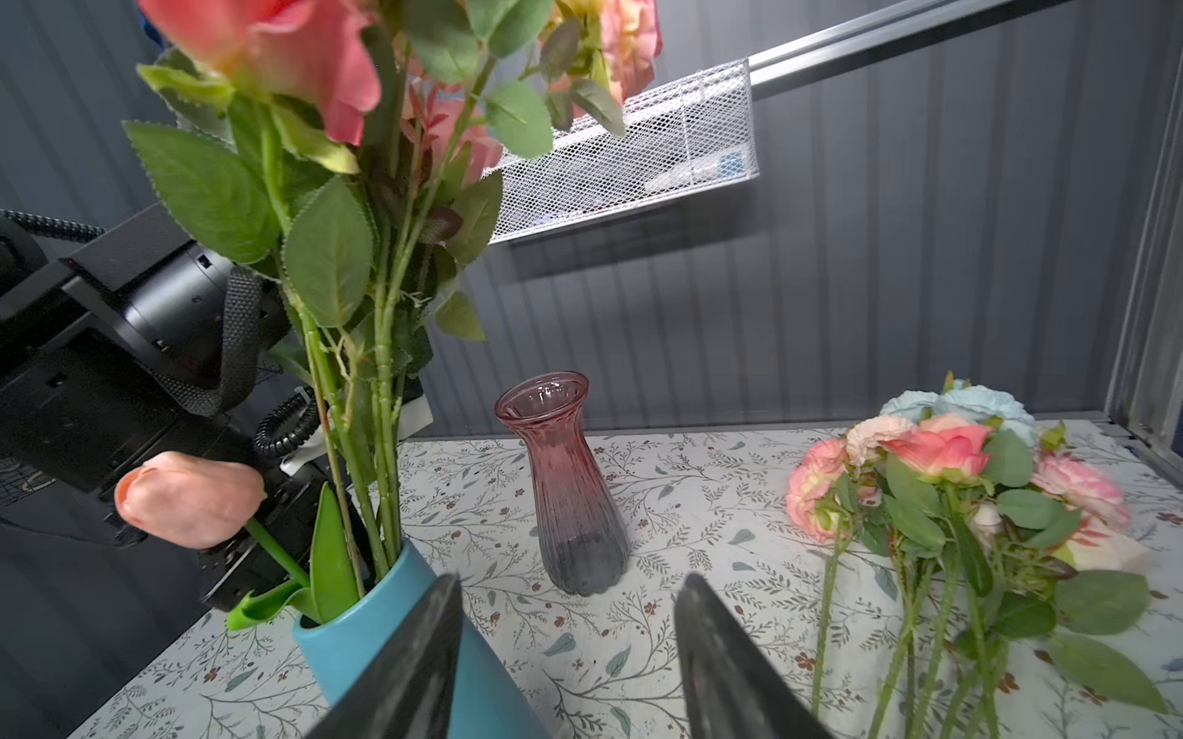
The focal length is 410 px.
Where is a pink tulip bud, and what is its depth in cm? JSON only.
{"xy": [191, 499], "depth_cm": 18.2}
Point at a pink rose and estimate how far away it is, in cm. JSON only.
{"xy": [289, 47], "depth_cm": 12.2}
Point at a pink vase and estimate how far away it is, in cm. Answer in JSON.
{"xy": [593, 550], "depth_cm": 43.3}
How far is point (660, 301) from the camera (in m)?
0.657
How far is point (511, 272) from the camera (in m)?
0.729
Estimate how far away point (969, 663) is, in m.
0.312
